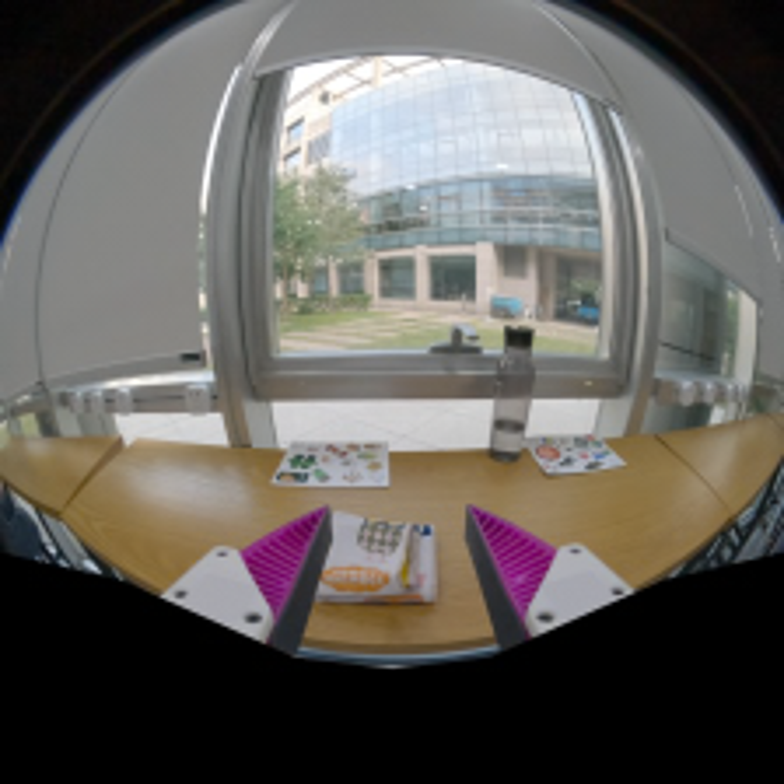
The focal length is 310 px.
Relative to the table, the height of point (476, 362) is 15.8 cm.
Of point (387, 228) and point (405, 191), point (387, 228) is lower.
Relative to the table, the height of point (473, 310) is 26.5 cm.
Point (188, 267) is 39.9 cm above the table.
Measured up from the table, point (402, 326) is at 23.0 cm.
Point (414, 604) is 0.0 cm above the table.
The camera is 32.5 cm above the table.
